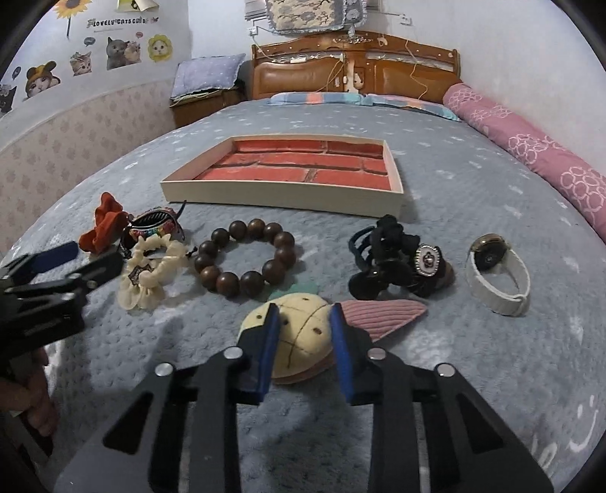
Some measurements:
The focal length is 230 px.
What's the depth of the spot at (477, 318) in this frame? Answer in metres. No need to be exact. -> Its depth is about 0.14 metres.
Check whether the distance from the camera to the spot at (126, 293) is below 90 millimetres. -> No.
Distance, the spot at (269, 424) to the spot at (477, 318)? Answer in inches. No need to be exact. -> roughly 6 inches
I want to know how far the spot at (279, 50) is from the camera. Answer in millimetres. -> The spot at (279, 50) sits about 1480 millimetres away.
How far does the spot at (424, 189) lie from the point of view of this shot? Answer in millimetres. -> It's 305 millimetres away.
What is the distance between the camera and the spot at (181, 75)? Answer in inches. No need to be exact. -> About 58 inches.
